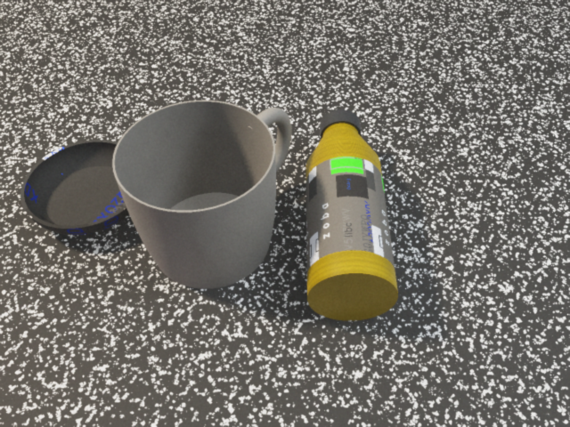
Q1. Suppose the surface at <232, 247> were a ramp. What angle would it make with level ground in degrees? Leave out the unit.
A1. 87

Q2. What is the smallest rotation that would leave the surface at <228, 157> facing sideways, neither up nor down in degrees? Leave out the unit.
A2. 4

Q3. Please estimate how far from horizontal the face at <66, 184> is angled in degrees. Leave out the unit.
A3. 0

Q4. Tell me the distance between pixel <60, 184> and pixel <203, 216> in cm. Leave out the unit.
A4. 17.0

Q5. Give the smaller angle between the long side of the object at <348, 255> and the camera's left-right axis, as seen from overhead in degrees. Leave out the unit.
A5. 89

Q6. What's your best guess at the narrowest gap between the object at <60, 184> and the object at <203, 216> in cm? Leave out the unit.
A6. 1.0

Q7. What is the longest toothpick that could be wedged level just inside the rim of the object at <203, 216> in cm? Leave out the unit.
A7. 8.9

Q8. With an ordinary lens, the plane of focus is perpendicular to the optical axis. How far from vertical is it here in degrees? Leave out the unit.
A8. 50

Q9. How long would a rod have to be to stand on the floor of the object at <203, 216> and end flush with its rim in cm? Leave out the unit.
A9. 7.8

